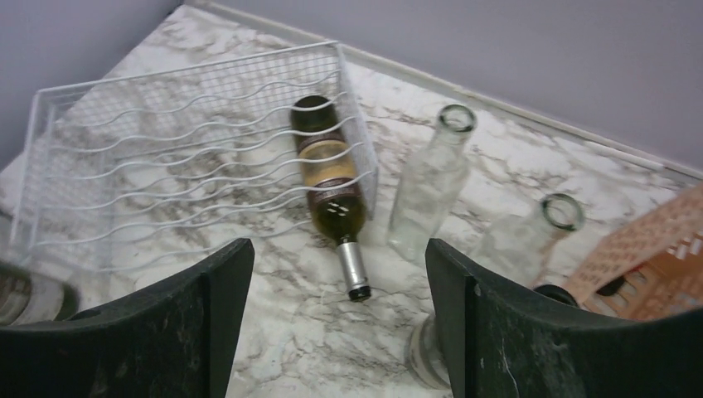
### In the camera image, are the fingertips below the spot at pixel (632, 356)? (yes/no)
no

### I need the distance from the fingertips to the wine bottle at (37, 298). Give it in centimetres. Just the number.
43.0

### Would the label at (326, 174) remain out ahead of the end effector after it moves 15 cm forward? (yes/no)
yes

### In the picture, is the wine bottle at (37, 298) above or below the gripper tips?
below

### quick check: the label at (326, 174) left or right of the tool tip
left

